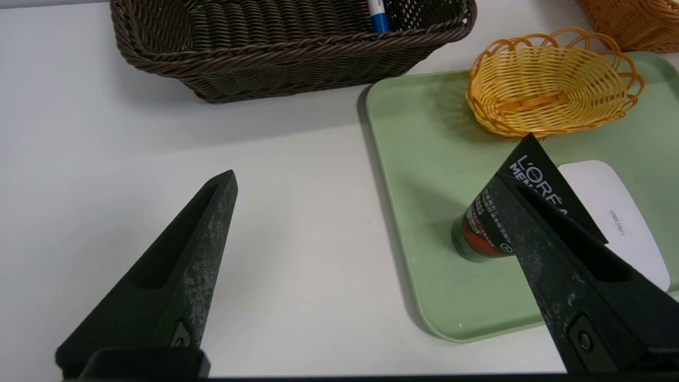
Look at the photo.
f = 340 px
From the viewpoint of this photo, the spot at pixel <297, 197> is 32.7 cm away.
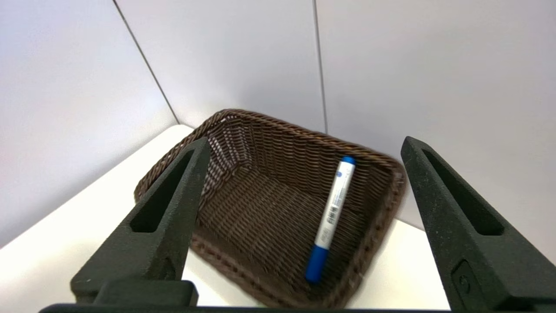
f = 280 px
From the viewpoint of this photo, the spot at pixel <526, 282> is 6.3 cm away.
